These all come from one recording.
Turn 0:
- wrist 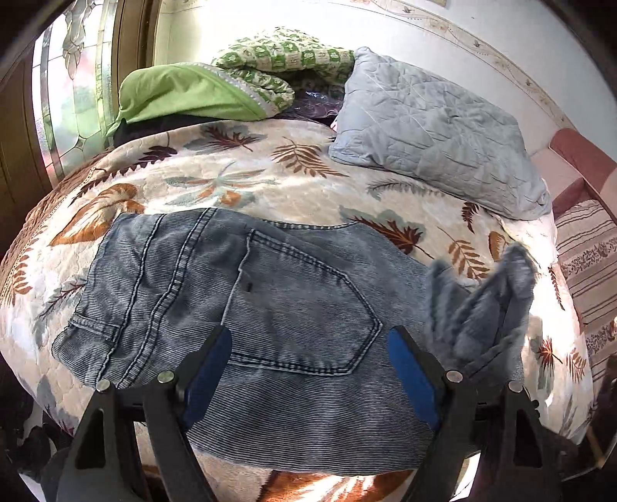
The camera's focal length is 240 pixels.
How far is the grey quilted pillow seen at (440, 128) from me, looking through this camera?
Close to 15.8 in.

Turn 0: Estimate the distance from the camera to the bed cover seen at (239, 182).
13.1 in or so.

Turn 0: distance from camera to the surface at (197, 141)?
Maybe 15.6 in.

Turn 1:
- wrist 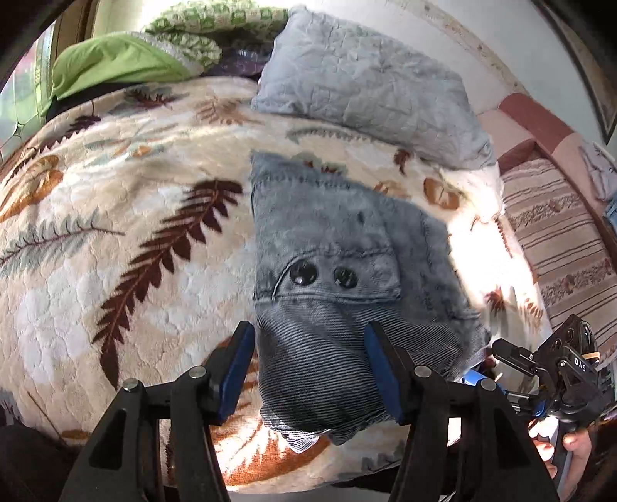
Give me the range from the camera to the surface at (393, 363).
Its depth is about 3.2 in.

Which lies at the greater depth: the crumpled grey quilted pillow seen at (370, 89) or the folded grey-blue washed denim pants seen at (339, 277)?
I think the crumpled grey quilted pillow.

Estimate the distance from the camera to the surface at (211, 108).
It's 13.3 in away.

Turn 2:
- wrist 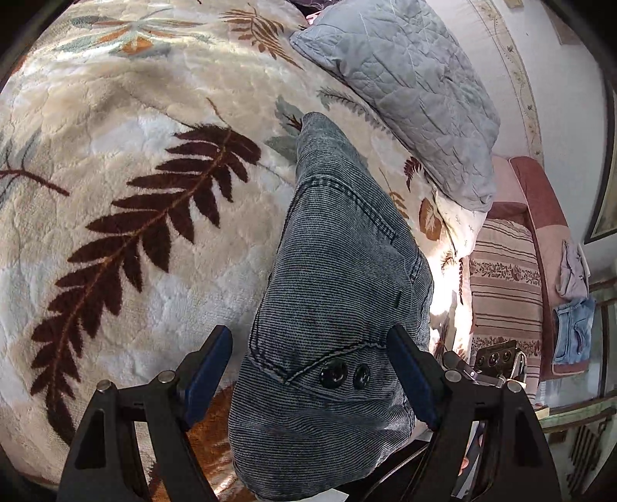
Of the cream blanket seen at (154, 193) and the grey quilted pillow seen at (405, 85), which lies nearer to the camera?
It looks like the cream blanket is nearer.

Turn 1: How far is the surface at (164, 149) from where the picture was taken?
It's roughly 9.4 in from the lens.

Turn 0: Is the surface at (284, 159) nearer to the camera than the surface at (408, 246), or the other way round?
Going with the surface at (408, 246).

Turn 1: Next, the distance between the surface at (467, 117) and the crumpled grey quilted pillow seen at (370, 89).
Roughly 11.6 in.

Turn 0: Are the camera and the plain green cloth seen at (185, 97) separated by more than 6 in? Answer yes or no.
yes

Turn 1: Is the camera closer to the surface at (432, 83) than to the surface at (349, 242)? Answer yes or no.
no

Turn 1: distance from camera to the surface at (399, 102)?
Around 15.7 in.

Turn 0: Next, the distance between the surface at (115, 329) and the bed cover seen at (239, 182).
Close to 10.7 in.

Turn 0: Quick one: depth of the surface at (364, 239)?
Looks like 10.2 in.

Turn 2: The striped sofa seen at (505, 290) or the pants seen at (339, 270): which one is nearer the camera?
It looks like the pants is nearer.

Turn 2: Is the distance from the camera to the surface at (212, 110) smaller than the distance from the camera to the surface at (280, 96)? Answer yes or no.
yes

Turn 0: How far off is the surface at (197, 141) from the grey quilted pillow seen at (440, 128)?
Looks like 20.6 in.

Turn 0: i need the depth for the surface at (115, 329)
About 4.9 in.

